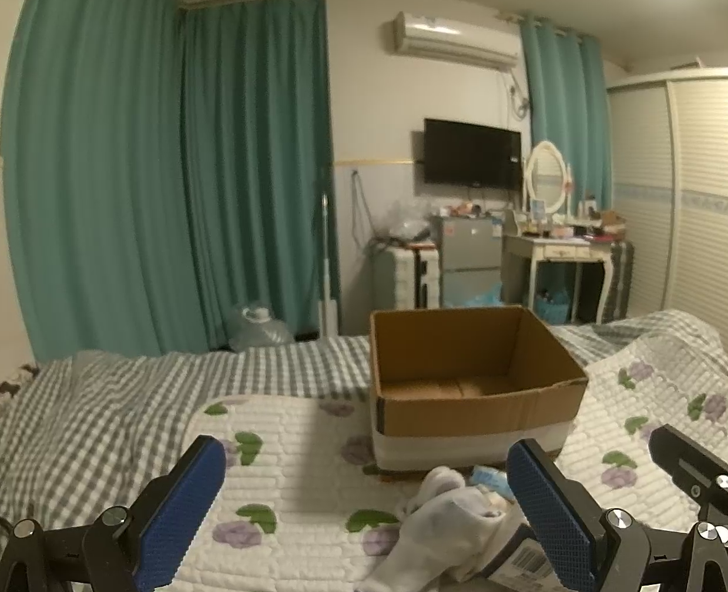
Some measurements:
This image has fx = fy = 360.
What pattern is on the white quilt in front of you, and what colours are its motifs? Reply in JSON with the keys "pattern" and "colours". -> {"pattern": "floral", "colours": ["purple", "green"]}
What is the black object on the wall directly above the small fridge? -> It is a flat-screen television.
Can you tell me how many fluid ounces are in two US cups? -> 16 fluid ounces
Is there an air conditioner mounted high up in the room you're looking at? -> Yes, a white air conditioner is mounted high on the wall.
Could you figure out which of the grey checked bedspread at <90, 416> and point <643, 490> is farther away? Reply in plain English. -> Comparing point <643, 490> and the grey checked bedspread at <90, 416>, the more distant object is the grey checked bedspread at <90, 416>.
